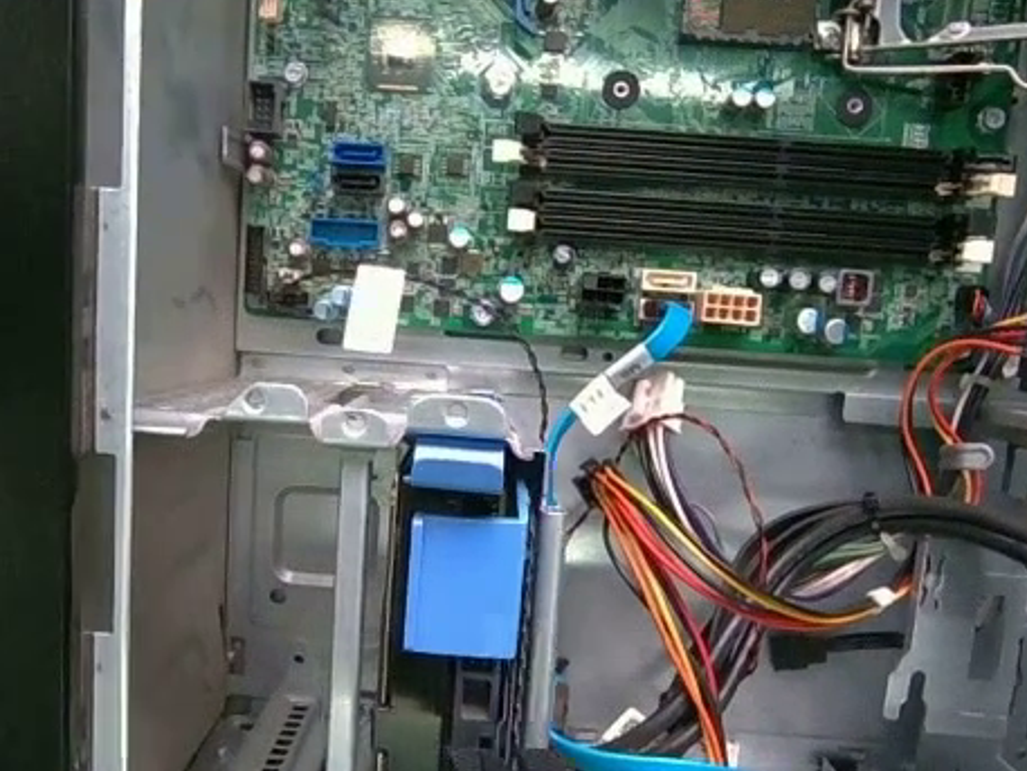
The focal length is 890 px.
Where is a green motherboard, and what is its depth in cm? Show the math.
Position in the image: (580, 109)
Opposite edges: (250, 96), (1006, 135)
Apparent span = √((1006 − 250)² + (135 − 96)²) = 757 px
Physical span ≈ 24.0 cm
Distance = focal length × physical span / apparent span = 890 × 24.0 / 757 = 28.2 cm
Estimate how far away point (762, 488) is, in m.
0.31
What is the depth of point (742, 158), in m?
0.28
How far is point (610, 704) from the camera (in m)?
0.33
